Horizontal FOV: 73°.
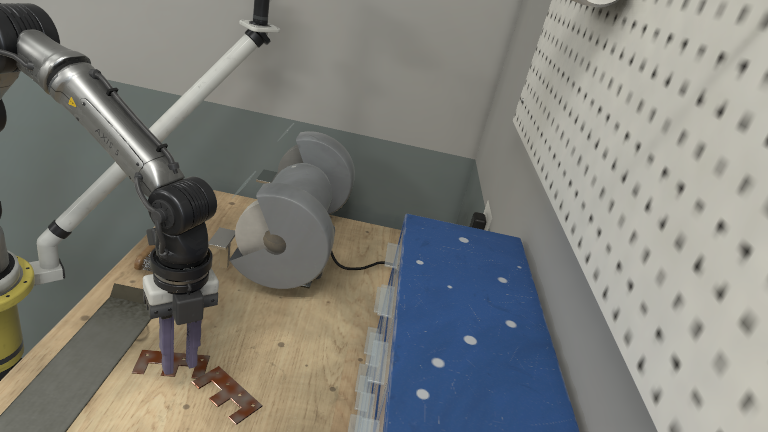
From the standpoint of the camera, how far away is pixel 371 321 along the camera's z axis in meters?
0.956

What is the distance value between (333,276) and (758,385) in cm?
86.7

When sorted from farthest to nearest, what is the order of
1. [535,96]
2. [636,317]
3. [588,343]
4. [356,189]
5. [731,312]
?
[356,189] > [535,96] > [588,343] > [636,317] > [731,312]

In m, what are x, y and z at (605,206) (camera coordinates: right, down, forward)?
(0.182, -0.008, 0.427)

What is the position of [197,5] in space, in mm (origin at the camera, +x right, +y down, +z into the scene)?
(-404, -456, 1129)

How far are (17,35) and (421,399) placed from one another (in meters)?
0.592

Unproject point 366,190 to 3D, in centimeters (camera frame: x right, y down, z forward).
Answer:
(-4.4, -6.4, 129.7)

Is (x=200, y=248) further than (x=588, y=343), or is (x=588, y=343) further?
(x=200, y=248)

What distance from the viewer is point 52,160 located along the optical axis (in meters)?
1.331

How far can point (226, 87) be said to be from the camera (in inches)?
47.50

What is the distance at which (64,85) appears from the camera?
0.574 metres

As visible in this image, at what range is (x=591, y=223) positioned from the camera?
448 millimetres

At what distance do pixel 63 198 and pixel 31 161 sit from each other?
0.384 ft

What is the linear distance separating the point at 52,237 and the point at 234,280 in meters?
0.334

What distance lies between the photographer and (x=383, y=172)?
1271 mm

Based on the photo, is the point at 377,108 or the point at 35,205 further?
the point at 35,205

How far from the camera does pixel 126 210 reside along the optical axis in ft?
4.533

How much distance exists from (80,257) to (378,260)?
2.961ft

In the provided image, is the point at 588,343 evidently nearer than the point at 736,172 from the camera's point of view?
No

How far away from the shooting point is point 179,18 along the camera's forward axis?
1144mm

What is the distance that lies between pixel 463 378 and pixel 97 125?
0.472 meters

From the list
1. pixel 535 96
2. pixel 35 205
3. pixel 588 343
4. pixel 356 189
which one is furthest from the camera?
pixel 35 205

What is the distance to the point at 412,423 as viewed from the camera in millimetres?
394
